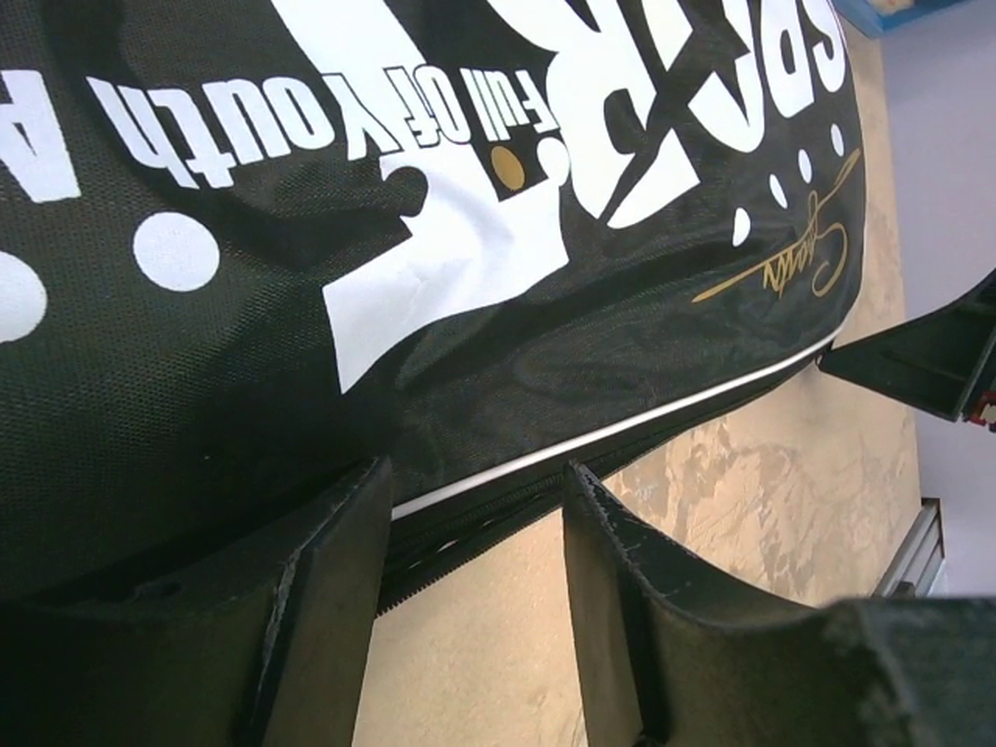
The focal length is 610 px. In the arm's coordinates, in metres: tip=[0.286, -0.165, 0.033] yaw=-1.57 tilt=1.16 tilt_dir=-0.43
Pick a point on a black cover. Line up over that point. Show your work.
Black cover: pixel (288, 265)
Spot straight below the gripper: (450, 477)
Offset right in the image ~ -0.055 m
Offset up in the image ~ 0.038 m
Image right, in the arm's axes = (cos(yaw), sin(yaw)) = (cos(-1.57), sin(-1.57)) = (0.001, -1.000)
Image up, in the arm's axes = (-sin(yaw), cos(yaw)) = (1.000, 0.001)
Move = offset right * image right + offset up * image up = -0.055 * (0.001, -1.000) + 0.038 * (1.000, 0.001) = (0.038, 0.055) m
New position = tip + move = (0.286, -0.165) + (0.038, 0.055) = (0.324, -0.110) m
Length of the move = sqrt(0.038**2 + 0.055**2) = 0.067 m
Lined up to begin with (within 0.02 m)? 0.067 >= 0.02, so no
